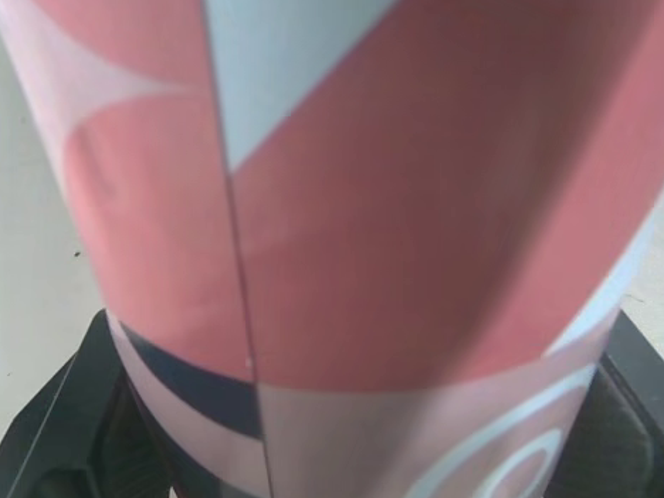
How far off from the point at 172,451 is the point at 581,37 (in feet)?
0.179

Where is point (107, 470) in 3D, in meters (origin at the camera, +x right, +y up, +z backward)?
(-0.024, -0.024, -0.058)

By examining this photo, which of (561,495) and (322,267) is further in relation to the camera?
(561,495)

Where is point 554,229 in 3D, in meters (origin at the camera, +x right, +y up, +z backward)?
(0.019, 0.002, -0.049)

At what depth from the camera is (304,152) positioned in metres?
0.043

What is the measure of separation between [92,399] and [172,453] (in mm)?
11

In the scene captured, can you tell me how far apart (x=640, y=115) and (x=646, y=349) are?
3.3 centimetres

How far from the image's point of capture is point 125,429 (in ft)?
0.200

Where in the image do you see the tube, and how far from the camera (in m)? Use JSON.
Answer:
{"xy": [362, 219], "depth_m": 0.045}

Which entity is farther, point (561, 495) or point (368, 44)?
point (561, 495)

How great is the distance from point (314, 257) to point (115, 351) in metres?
0.035

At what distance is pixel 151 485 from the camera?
0.066 meters

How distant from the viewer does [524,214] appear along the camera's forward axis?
0.155 ft

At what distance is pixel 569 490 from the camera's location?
68 millimetres

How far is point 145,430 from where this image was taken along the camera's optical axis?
0.065 m

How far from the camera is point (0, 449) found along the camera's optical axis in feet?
0.187

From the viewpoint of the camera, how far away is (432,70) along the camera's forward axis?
40mm
